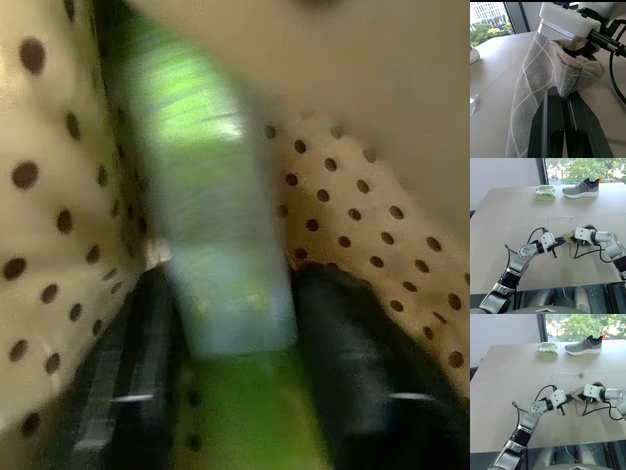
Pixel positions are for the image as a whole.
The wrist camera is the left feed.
Question: What's the camera's distance to the green marker at (206, 186)?
Answer: 7.7 cm.

Question: Range to the surface at (110, 354)?
Answer: 6.8 cm.

Question: So how far away from us is the surface at (109, 285) in this picture?
Answer: 7.7 cm.

Question: Depth estimate for the surface at (255, 358), please.
Answer: 8.1 cm.

Question: how far away is the surface at (37, 235) from the camera in this shot
Answer: 6.2 cm.

Question: Judging from the image, how far is the surface at (110, 354) from the green marker at (206, 186)?
Answer: 3.6 cm.

Question: the surface at (274, 255) further than 20 cm from cam
Reply YES or NO.
Answer: NO.

